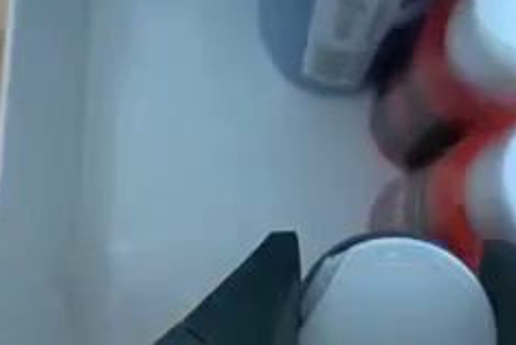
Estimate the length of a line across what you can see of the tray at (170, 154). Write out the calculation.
Actual size ~ 11.3 cm
Edges: (3, 91), (385, 163)
Size in the image = sqrt((385 - 3)**2 + (163 - 91)**2) = 389 px
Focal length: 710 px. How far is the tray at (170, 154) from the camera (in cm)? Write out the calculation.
Distance = focal length * actual size / size in the image = 710 * 11.3 / 389 = 20.6 cm
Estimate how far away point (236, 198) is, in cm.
22.4
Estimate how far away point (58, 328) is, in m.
0.20
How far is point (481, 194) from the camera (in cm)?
13.6
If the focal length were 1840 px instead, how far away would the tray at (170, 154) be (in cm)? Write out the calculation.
Distance = focal length * actual size / size in the image = 1840 * 11.3 / 389 = 53.4 cm
